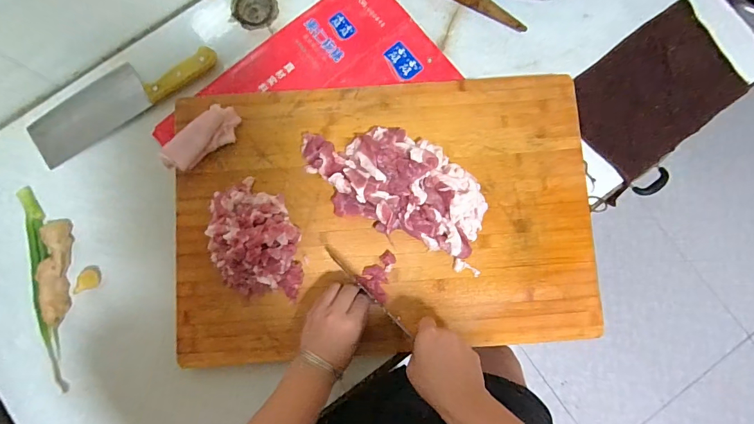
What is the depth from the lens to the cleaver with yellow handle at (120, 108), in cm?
57.2
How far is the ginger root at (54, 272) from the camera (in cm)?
53.9
